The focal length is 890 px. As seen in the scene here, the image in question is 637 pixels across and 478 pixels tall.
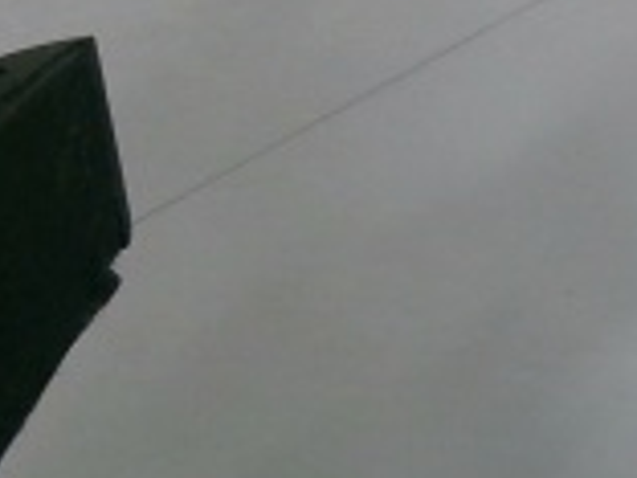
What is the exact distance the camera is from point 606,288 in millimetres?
170

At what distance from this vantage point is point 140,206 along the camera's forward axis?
18.3 cm

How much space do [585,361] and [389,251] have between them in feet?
0.14

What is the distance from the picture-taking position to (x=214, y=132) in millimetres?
187

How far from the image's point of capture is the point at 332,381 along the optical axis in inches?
6.64

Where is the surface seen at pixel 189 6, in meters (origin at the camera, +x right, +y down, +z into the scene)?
(-0.027, -0.051, 0.198)

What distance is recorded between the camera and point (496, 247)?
0.17 meters

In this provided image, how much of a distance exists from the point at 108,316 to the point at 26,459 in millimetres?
27

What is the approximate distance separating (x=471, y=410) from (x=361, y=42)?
0.08m

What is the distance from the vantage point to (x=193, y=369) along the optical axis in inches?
6.75

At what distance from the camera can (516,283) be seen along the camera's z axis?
17.2 cm

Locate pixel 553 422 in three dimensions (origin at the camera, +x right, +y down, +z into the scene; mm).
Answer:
(44, 34, 163)

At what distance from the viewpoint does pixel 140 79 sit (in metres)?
0.19

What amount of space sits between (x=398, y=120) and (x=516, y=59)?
30 millimetres

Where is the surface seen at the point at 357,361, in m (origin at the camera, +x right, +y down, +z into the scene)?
(0.008, 0.023, 0.170)

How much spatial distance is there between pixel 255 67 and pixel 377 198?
0.131ft

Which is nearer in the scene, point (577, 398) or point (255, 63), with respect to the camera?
point (577, 398)

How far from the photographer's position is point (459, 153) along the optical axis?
182 millimetres

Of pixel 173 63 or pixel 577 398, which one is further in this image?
pixel 173 63

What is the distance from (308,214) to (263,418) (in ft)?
0.13
